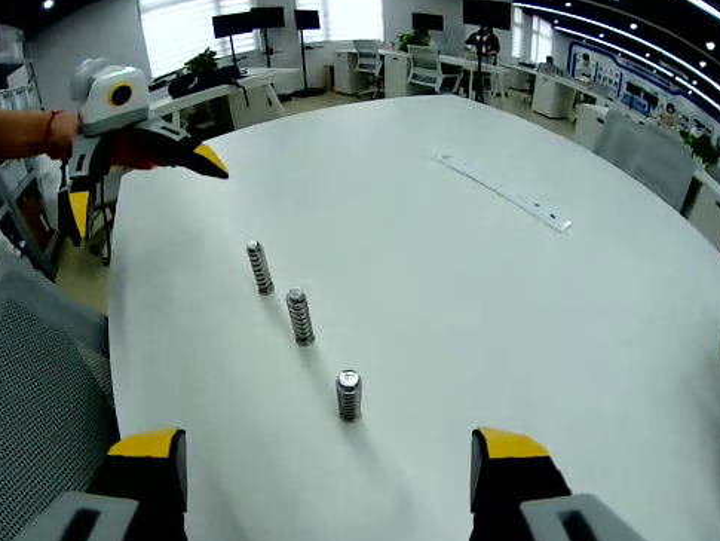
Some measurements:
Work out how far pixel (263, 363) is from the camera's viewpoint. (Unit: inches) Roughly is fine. 10in.
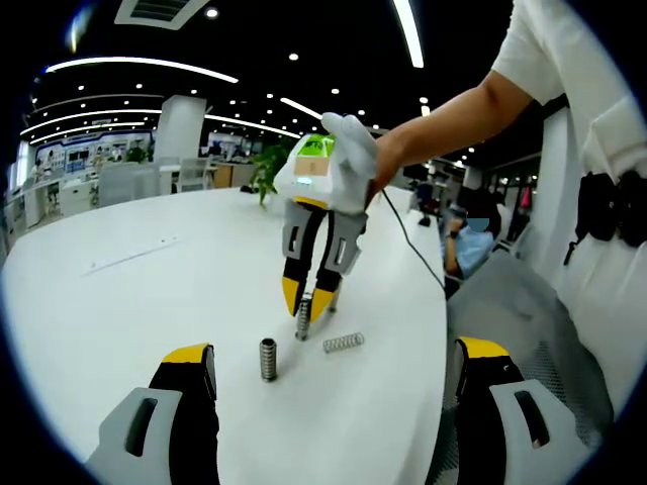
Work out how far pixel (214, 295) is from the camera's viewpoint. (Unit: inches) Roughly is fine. 12in.
